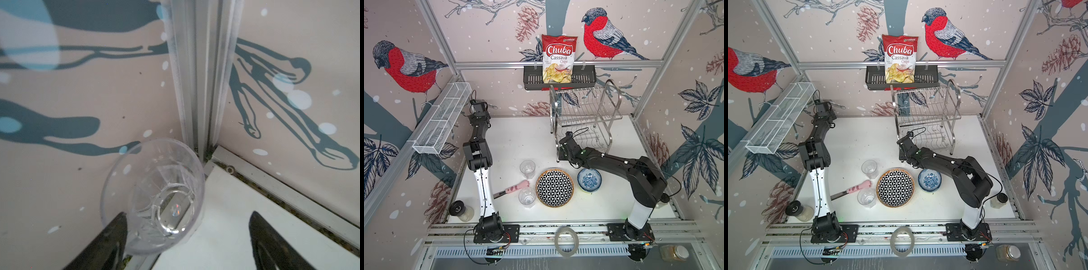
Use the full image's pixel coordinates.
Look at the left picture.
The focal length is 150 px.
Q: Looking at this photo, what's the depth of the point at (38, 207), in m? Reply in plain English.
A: The estimated depth of the point at (38, 207) from the camera is 0.103 meters.
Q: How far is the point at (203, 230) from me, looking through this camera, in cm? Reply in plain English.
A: From the lens, the point at (203, 230) is about 17.7 centimeters away.
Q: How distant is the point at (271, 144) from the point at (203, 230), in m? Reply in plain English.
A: The point at (271, 144) lies at a distance from the point at (203, 230) of about 0.126 meters.
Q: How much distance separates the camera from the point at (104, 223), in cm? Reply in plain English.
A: In this image, the depth of the point at (104, 223) is roughly 13.7 centimeters.
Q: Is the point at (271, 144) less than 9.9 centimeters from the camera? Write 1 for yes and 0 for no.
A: 0
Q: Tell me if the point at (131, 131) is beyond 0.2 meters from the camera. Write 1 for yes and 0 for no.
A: 0
